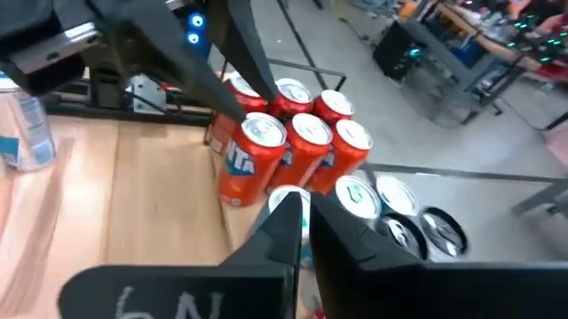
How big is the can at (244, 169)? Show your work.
True span ≈ 12.3 cm
Edges: (229, 202), (271, 117)
Apparent span = √((271 − 229)² + (202 − 117)²) = 95 px
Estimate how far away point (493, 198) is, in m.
2.41
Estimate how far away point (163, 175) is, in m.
0.43
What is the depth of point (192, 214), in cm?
41.1
